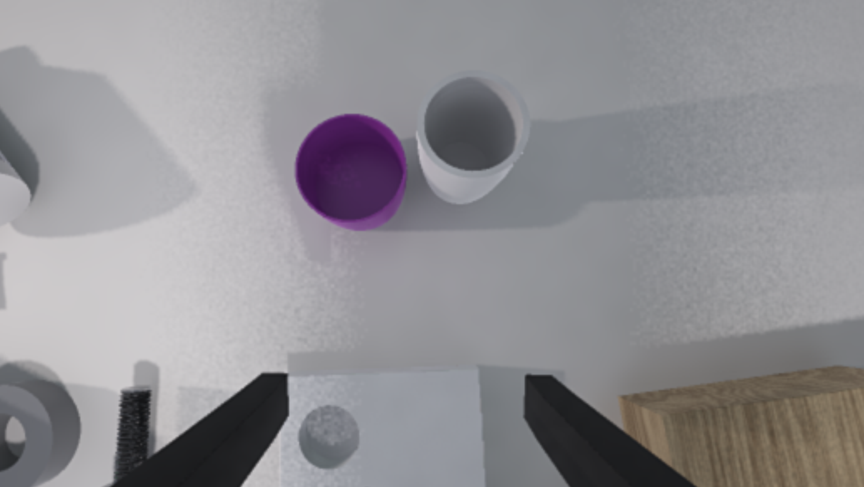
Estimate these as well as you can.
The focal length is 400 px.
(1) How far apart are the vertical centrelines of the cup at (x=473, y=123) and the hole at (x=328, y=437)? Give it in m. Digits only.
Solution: 0.175
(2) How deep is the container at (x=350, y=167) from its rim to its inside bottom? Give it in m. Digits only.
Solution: 0.031
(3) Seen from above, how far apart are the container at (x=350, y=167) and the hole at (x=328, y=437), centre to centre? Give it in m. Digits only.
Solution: 0.147
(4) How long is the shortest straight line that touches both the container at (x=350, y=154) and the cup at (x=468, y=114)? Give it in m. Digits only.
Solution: 0.007
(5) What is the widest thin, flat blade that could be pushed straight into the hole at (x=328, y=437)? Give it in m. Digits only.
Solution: 0.034
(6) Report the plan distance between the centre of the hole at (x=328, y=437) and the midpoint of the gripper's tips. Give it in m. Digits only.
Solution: 0.060
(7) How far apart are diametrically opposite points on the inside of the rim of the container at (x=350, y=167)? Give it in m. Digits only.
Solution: 0.058
